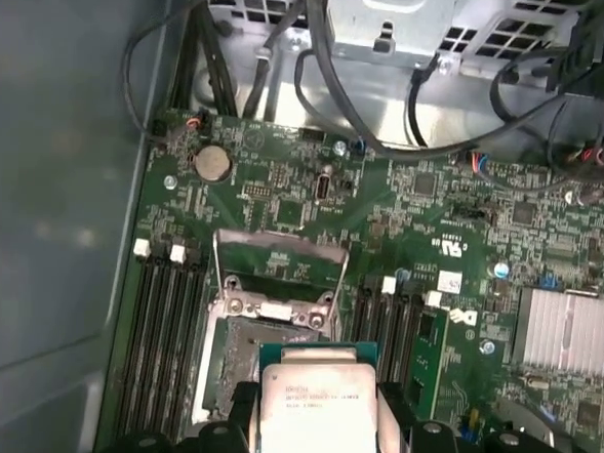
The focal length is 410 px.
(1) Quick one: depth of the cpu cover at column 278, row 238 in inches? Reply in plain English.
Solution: Somewhere near 9.3 inches.
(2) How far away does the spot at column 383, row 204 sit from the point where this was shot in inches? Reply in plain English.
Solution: Looks like 9.3 inches.
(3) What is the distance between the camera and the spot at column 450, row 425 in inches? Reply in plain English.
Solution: I'd estimate 8.9 inches.
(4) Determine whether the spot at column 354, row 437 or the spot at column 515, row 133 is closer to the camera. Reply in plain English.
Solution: The spot at column 354, row 437, by the look of it.
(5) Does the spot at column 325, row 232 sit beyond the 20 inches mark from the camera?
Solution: no
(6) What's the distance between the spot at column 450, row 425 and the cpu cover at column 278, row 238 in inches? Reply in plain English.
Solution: They're about 5.7 inches apart.
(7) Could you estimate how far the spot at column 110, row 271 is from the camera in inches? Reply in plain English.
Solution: 8.7 inches, roughly.
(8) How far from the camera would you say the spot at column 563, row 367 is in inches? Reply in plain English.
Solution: It's 8.5 inches away.
